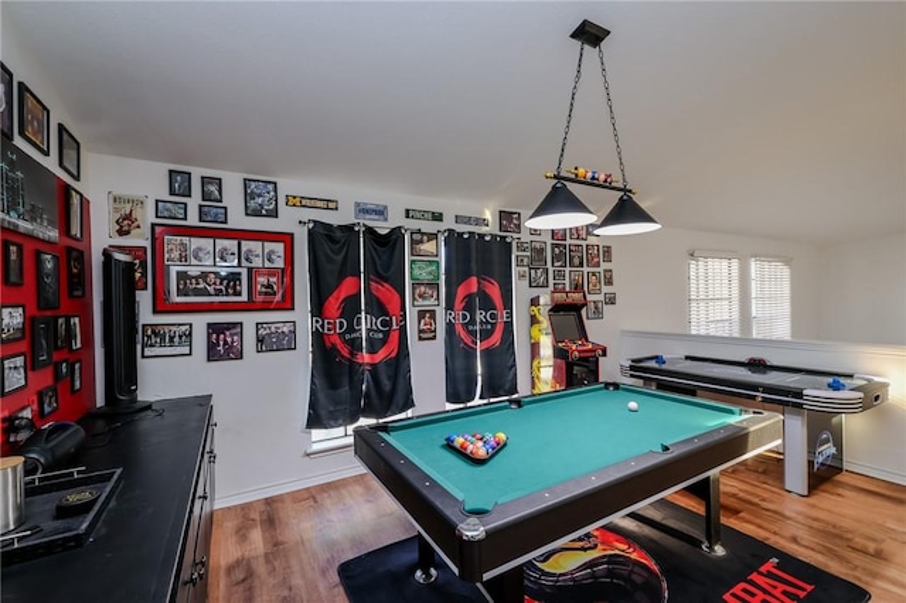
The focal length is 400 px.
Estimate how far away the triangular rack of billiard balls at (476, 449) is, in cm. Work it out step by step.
Endpoints: (445, 443), (507, 440)
Actual span ≈ 28.7 cm
Apparent span = √((507 − 445)² + (443 − 440)²) = 62 px
Depth = focal length × actual span ÷ apparent span = 400 × 28.7 ÷ 62 = 185.2 cm
